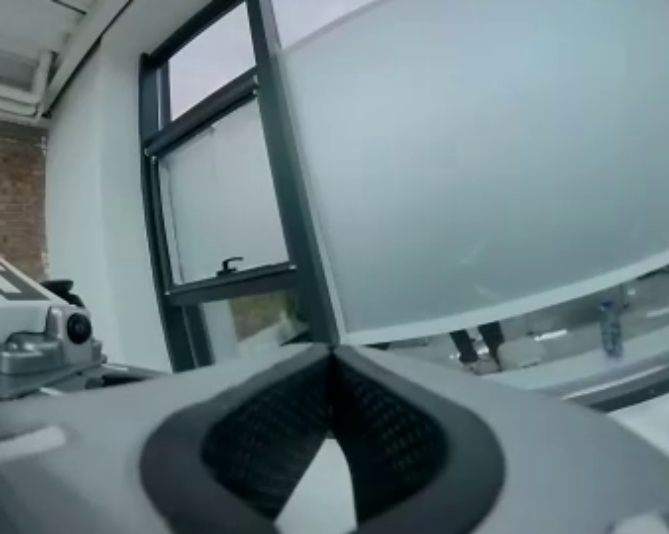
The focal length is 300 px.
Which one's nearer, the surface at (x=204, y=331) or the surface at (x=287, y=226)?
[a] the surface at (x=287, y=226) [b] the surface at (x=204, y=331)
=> [a]
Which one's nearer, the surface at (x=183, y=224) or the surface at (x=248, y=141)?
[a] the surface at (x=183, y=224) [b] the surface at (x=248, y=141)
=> [b]
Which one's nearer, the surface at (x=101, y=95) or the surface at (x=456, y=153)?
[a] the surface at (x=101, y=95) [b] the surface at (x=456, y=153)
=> [b]
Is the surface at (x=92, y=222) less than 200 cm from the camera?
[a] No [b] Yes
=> [b]
